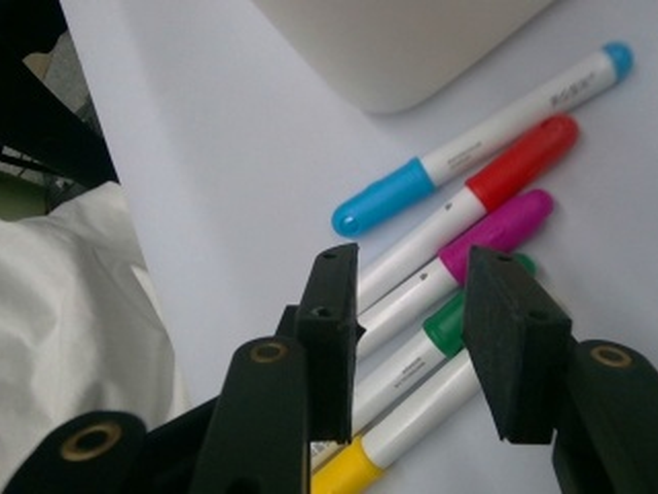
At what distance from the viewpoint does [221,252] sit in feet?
0.791

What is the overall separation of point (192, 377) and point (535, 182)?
0.188 meters

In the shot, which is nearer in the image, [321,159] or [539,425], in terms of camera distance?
[539,425]

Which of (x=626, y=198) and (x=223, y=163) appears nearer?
(x=626, y=198)

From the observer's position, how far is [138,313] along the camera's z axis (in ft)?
1.127

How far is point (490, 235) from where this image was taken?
6.58 inches

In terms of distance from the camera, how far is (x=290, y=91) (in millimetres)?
243

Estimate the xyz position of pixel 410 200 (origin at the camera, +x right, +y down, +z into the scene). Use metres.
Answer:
(0.035, -0.020, 0.190)

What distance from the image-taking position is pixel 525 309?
0.234ft

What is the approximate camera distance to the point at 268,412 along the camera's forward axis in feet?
0.188

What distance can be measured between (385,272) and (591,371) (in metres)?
0.125

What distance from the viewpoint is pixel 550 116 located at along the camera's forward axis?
0.170 metres

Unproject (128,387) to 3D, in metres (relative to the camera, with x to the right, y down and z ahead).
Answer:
(-0.134, 0.095, 0.312)

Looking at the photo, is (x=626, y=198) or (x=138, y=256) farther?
(x=138, y=256)

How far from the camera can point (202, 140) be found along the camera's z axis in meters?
0.264

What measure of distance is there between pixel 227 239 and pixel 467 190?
0.421 ft

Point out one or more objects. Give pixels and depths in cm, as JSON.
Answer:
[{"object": "green-capped marker", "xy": [447, 328], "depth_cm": 16.7}, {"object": "yellow-capped marker", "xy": [385, 453], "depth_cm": 17.0}]
